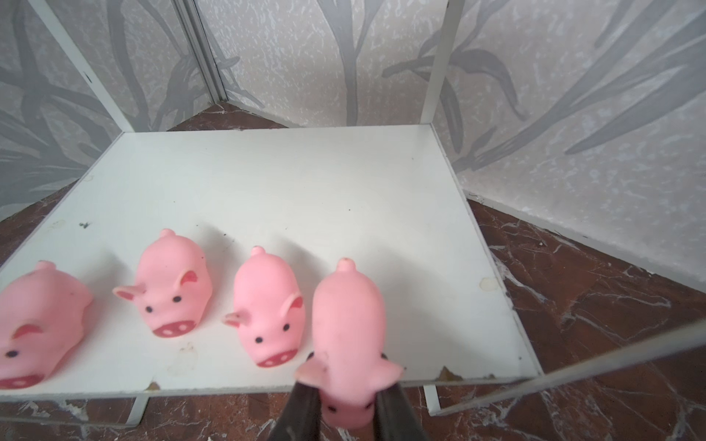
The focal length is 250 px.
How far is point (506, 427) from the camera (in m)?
0.228
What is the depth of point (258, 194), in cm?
18.2
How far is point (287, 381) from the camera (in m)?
0.112
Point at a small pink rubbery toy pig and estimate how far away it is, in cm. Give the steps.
Pixel: (170, 293)
Edges: (140, 258), (203, 313)
Size in the image = sqrt((203 - 140)^2 + (313 - 258)^2) = 84 px
Actual size ≈ 3.9 cm
Depth = focal length * actual size / size in the image = 250 * 3.9 / 84 = 11.6 cm
